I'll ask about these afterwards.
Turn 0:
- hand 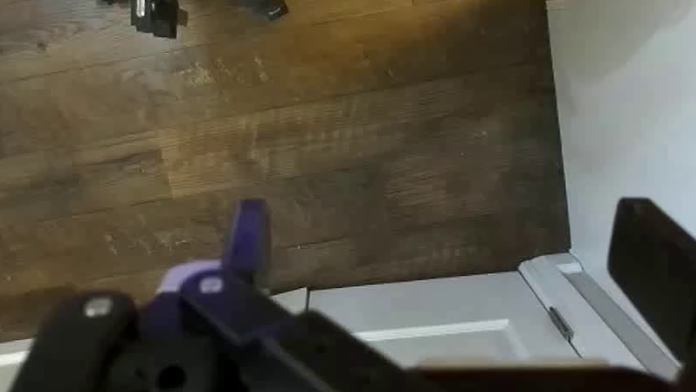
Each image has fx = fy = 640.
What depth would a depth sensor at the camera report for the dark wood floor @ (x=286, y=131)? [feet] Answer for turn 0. 4.4 feet
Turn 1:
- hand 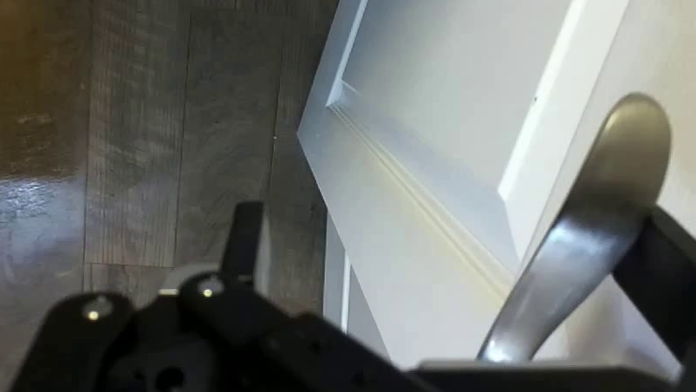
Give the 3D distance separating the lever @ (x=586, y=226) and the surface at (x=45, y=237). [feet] 3.6 feet
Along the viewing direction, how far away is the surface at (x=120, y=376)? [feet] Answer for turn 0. 0.3 feet
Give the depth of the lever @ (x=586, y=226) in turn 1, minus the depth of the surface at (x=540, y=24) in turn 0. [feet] -3.7 feet
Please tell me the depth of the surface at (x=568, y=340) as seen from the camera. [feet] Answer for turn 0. 3.6 feet
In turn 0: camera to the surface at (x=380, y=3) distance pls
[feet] 4.1 feet
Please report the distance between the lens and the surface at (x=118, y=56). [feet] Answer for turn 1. 3.3 feet
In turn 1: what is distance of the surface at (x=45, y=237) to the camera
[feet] 3.5 feet
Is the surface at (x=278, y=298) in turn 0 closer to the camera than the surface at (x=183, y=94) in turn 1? no
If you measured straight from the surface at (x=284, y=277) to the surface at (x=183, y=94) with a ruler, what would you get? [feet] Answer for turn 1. 1.2 feet
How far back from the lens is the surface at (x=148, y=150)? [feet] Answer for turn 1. 3.5 feet
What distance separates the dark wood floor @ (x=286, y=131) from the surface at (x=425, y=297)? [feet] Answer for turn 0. 1.5 feet
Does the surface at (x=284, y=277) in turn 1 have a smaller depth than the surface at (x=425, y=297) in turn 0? yes
